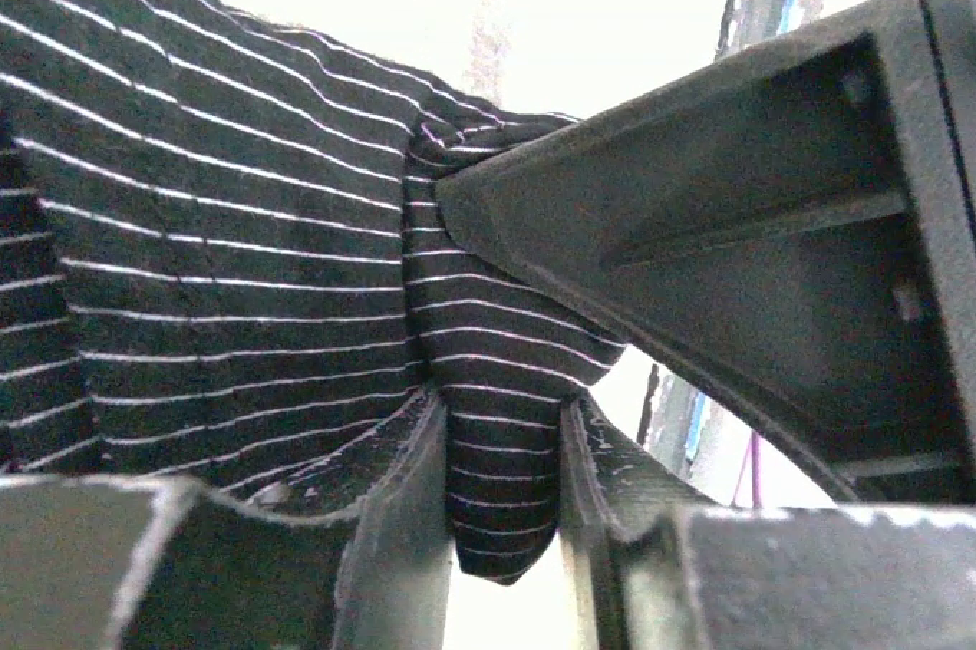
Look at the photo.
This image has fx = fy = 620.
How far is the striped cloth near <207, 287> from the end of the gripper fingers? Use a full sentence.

The striped cloth near <207, 287> lies roughly 7.9 cm from the fingertips.

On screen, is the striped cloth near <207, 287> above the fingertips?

Yes.

